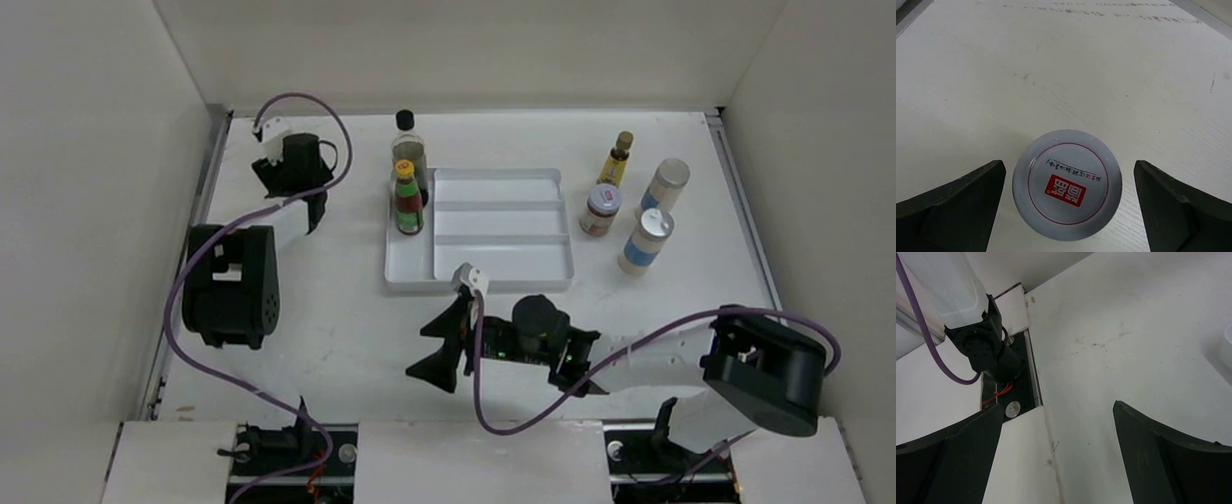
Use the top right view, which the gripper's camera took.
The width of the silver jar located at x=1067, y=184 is 6 cm.
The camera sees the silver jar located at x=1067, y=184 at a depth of 14 cm.
